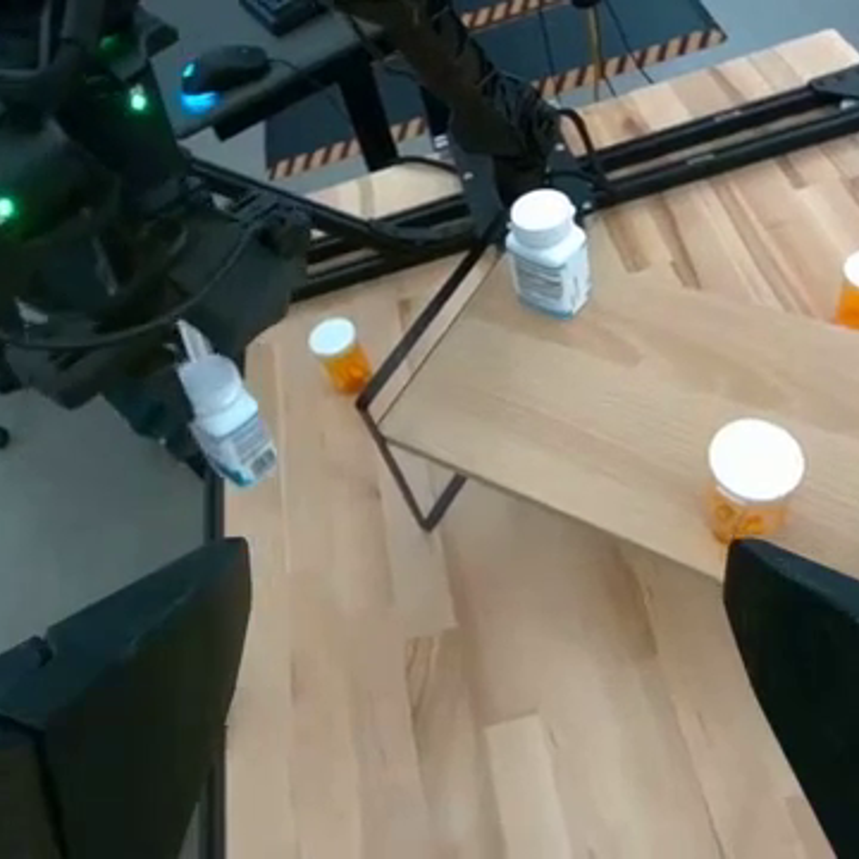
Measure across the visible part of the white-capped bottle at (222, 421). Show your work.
Real size ≈ 4.2 cm
Edge pixels: (195, 434), (256, 407)
Size in pixels = √((256 − 195)² + (434 − 407)²) = 67 px
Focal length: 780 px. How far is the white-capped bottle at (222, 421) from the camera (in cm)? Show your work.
Depth = focal length × real size ÷ size in pixels = 780 × 4.2 ÷ 67 = 48.9 cm
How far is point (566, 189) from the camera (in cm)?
81.4
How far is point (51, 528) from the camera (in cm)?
190.1
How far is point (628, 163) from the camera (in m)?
0.838
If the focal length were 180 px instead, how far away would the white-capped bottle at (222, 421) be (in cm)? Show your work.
Depth = focal length × real size ÷ size in pixels = 180 × 4.2 ÷ 67 = 11.3 cm
